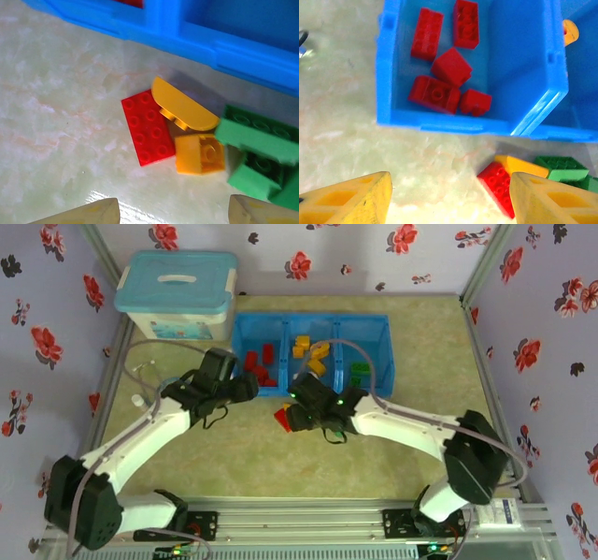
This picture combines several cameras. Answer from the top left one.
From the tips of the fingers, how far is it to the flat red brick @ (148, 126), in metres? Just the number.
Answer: 0.095
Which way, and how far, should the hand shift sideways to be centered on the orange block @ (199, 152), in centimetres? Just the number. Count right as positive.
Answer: 2.1
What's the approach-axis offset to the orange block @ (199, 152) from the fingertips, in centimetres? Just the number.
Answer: 6.8
